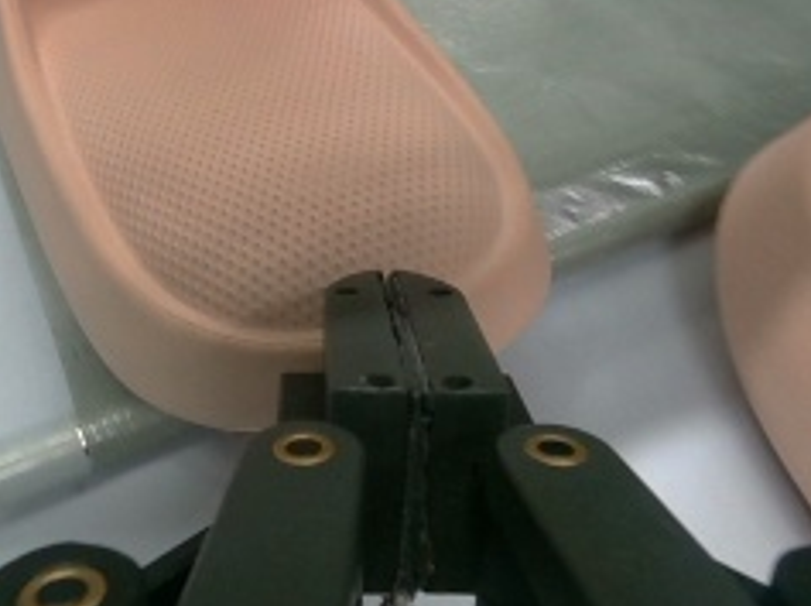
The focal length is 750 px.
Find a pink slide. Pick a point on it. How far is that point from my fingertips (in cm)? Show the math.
Where the fingertips would meet: pixel (405, 359), depth ≈ 11.2 cm
Pink slide: pixel (254, 142), depth ≈ 14.7 cm
Forward = object depth - fingertip depth = 14.7 - 11.2 = 3.5 cm
Right of the fingertips ≈ -2.6 cm
Down from the fingertips ≈ -4.2 cm
Straight-line distance = sqrt(forward^2 + right^2 + down^2) = sqrt(3.5^2 + (-2.6)^2 + (-4.2)^2) = 6.1 cm
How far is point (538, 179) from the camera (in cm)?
18.1
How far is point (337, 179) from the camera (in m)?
0.14
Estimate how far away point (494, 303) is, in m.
0.13
